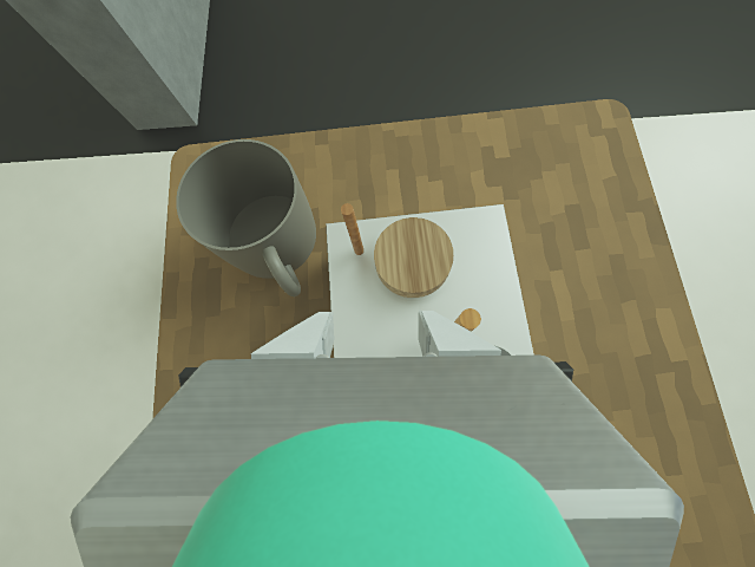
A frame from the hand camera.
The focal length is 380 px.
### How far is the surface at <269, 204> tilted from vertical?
90°

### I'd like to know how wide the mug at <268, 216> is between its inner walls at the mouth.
0.084 meters

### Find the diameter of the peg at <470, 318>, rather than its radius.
0.011 meters

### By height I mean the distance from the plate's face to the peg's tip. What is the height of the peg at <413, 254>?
0.015 meters

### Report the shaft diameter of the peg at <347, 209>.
0.007 meters

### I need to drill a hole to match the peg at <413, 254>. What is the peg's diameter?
0.053 meters

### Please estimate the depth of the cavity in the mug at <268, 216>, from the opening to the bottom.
0.078 meters

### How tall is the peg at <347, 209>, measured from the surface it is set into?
0.066 meters

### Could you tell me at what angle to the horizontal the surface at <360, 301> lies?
0°

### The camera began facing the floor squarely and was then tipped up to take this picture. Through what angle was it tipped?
16°

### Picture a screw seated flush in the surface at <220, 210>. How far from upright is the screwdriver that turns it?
87°

